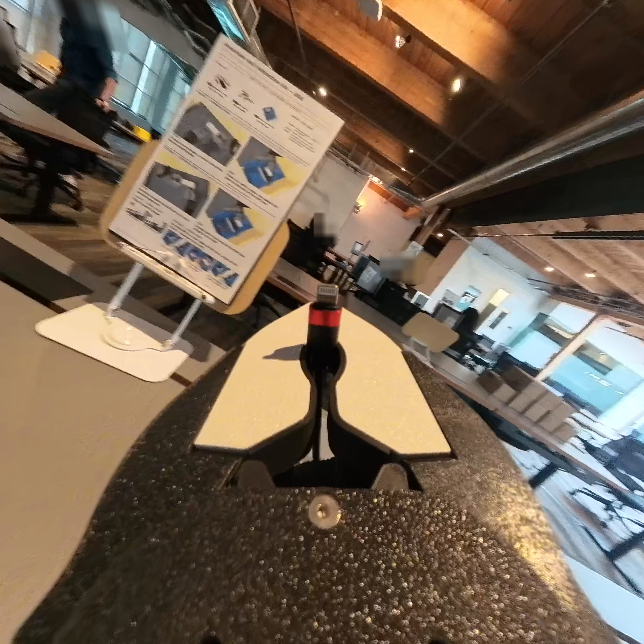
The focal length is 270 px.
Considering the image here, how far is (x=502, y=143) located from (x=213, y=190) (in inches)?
187.17

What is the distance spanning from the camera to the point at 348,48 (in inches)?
141.11

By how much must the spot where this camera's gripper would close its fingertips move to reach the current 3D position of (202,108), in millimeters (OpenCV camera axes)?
(-234, -407, 381)

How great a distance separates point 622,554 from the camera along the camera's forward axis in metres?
2.54

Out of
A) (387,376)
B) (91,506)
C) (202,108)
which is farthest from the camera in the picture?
(202,108)

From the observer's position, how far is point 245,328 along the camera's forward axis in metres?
2.51

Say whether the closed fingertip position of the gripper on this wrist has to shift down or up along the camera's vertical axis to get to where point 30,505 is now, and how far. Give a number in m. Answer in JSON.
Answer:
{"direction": "down", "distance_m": 0.205}

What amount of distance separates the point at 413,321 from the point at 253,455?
1924 mm

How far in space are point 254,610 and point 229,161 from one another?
0.64 meters

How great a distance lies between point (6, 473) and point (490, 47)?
13.135ft

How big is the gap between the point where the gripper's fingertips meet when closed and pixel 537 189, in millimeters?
4319

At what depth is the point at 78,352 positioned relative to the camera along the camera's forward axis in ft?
1.55

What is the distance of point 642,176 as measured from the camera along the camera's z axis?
199.2 centimetres

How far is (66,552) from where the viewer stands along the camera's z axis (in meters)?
0.28

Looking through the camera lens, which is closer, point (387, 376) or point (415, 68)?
point (387, 376)

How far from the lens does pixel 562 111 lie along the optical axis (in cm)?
263.8

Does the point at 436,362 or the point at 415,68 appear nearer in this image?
the point at 436,362

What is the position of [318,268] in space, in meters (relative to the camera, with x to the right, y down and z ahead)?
(-0.044, -0.677, 3.398)

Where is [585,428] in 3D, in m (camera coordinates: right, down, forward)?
(4.222, 1.704, 4.325)

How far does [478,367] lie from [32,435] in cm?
526.9

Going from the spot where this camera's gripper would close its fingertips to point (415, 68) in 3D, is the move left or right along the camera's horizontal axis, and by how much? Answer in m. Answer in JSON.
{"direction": "right", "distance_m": 1.240}

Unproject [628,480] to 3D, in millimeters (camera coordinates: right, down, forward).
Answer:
(3518, 1821, 3105)

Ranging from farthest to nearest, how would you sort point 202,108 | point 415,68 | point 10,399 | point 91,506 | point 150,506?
point 415,68 → point 202,108 → point 10,399 → point 91,506 → point 150,506

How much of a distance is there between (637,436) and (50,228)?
8.76 meters

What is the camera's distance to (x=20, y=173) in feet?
8.67

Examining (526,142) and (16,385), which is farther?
(526,142)

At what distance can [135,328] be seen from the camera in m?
0.58
